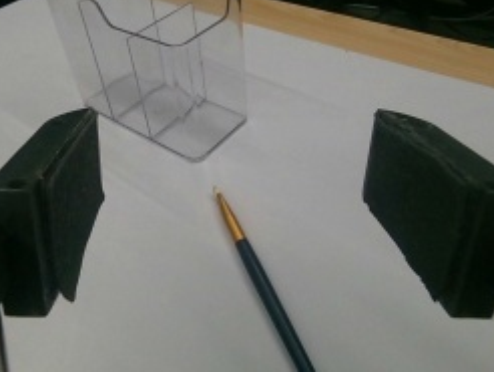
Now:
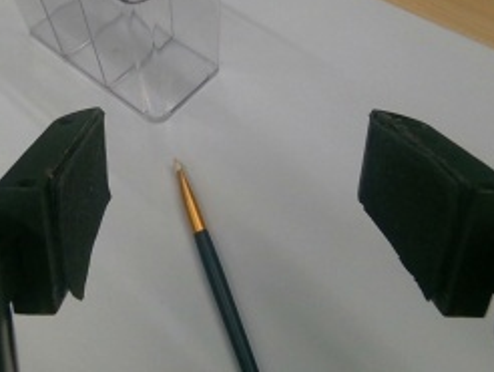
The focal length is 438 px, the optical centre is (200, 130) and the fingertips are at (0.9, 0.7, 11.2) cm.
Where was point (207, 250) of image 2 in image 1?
[249, 256]
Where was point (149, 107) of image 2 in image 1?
[188, 151]
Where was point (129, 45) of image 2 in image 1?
[170, 106]
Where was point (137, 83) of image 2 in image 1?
[177, 133]
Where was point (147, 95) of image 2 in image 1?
[186, 141]
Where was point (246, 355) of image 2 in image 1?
[296, 347]
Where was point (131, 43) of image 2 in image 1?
[172, 105]
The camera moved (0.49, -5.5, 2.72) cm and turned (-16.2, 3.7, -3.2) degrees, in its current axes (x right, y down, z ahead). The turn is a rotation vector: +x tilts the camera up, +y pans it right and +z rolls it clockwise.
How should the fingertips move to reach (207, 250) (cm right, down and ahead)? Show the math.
In image 1: (249, 256)
Lens distortion: small
Without the rotation = (249, 256) rotated by (16.2, -3.7, 3.2) degrees = (216, 130)
Parallax in y = 130 − 250 = -120 px
Pixels from centre = 130 − 130 = 0 px
Depth = (focal length × move down − pixels from centre × move ahead) / parallax = (438 × (-5.5) − 0 × 2.72) / (-120) = (-2409 − 0) / (-120) = -2409 / (-120) = 20.1 cm
Right of the camera = (x − centre x) × depth / focal length = (207 − 200) × 20.1 / 438 = 0.3 cm
Down from the camera = (y − centre y) × depth / focal length = (250 − 130) × 20.1 / 438 = 5.5 cm
Offset = (right, down, depth) − fingertips = (0.3, 5.5, 20.1) − (0.9, 0.7, 11.2) = (-0.6, 4.8, 8.9) cm
Between the fingers? no
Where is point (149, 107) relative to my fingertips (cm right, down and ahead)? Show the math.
In image 1: (188, 151)
Lens distortion: small
Without the rotation = (188, 151) rotated by (16.2, -3.7, 3.2) degrees = (161, 24)
Parallax in y = 24 − 107 = -83 px
Pixels from centre = 24 − 130 = -106 px
Depth = (focal length × move down − pixels from centre × move ahead) / parallax = (438 × (-5.5) − (-106) × 2.72) / (-83) = (-2409 − (-288.32)) / (-83) = -2120.68 / (-83) = 25.6 cm
Right of the camera = (x − centre x) × depth / focal length = (149 − 200) × 25.6 / 438 = -3.0 cm
Down from the camera = (y − centre y) × depth / focal length = (107 − 130) × 25.6 / 438 = -1.3 cm
Offset = (right, down, depth) − fingertips = (-3.0, -1.3, 25.6) − (0.9, 0.7, 11.2) = (-3.9, -2.0, 14.4) cm
Between the fingers? no
